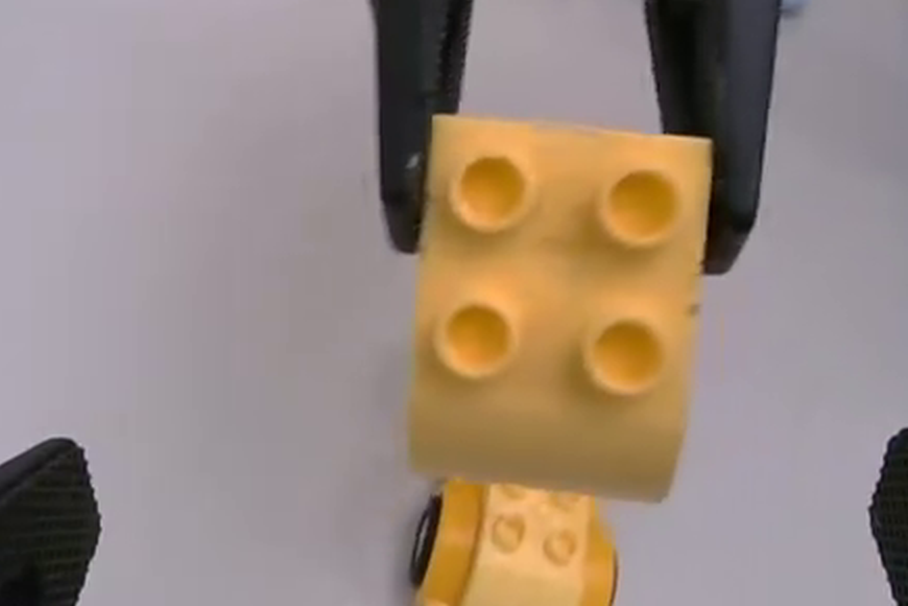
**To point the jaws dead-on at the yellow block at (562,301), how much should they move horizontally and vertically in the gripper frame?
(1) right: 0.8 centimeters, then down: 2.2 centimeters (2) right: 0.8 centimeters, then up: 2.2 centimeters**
2

